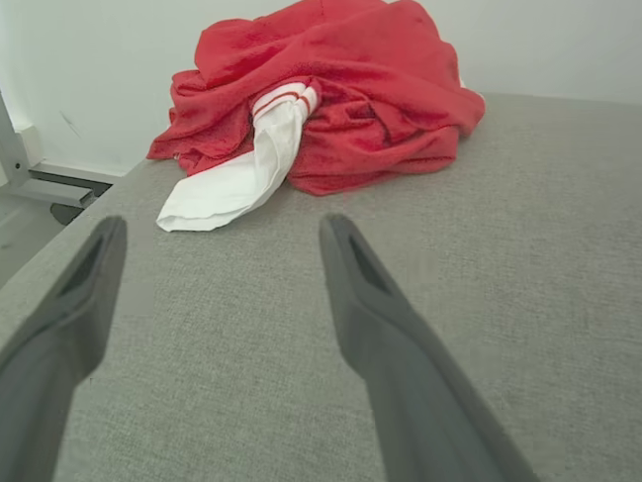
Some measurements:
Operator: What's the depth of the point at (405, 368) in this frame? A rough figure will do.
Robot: Around 8 centimeters.
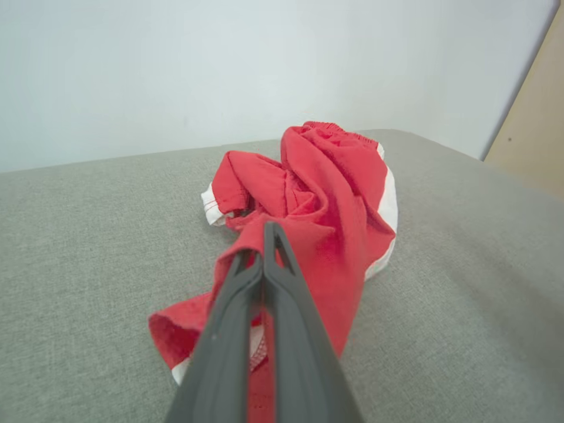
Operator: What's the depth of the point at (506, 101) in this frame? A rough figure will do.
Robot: Around 119 centimeters.
